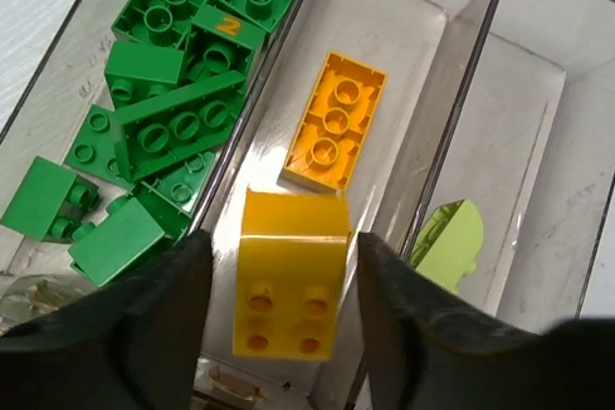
If the robot picked up the yellow brick seen at (294, 235), it would carry it to the pale green lego seen at (449, 242) by moving it to the right in the frame.
Distance to the camera of the yellow brick seen at (294, 235), compared with the pale green lego seen at (449, 242): closer.
